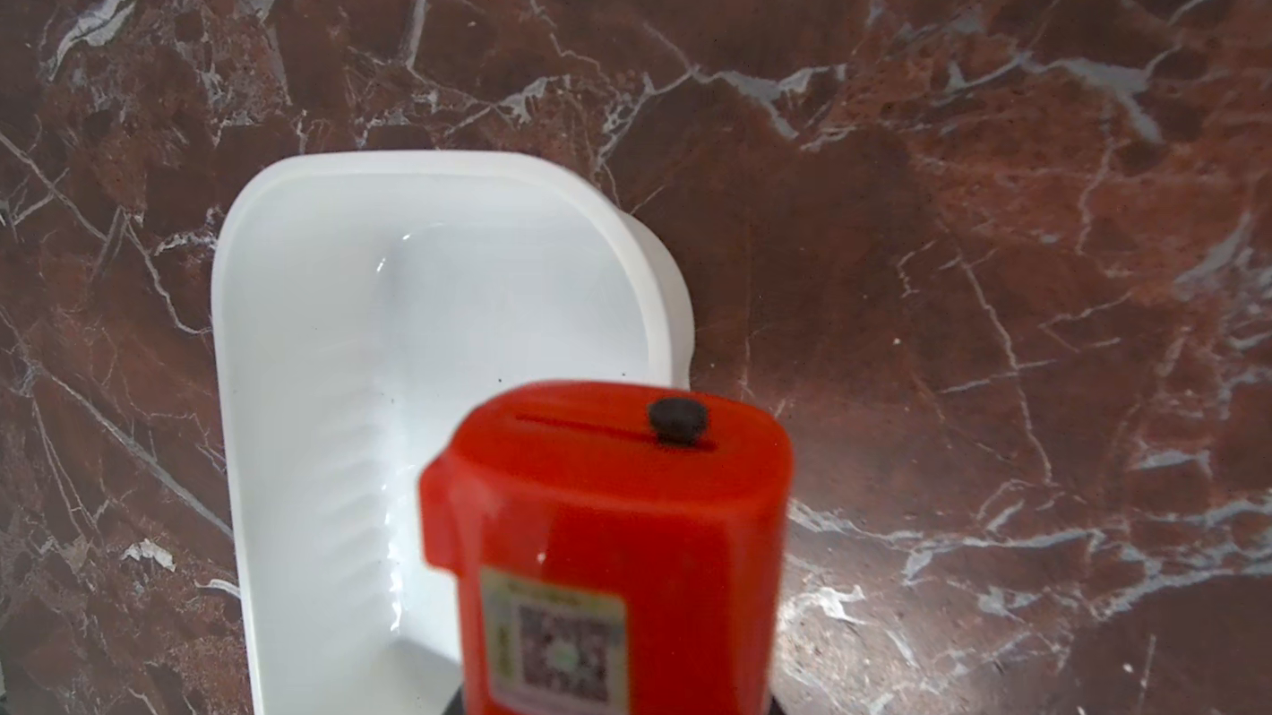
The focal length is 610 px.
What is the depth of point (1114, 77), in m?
0.153
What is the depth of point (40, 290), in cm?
36.8
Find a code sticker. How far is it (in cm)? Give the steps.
Pixel: (552, 628)
Endpoints: (485, 639), (627, 671)
Apparent size = √((627 - 485)² + (671 - 639)²) = 146 px
True size ≈ 1.4 cm
Depth = focal length · true size / apparent size = 610 · 1.4 / 146 = 5.8 cm
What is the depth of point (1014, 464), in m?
0.177
